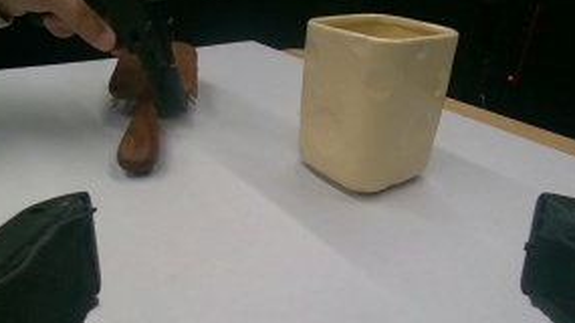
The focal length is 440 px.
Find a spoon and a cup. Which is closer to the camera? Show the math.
Spoon: pixel (144, 138), depth ≈ 33.4 cm
Cup: pixel (374, 103), depth ≈ 27.4 cm
Comparison: 27.4 < 33.4
Closer: cup
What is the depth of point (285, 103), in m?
0.48
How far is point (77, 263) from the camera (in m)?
0.08
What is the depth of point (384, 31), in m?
0.33
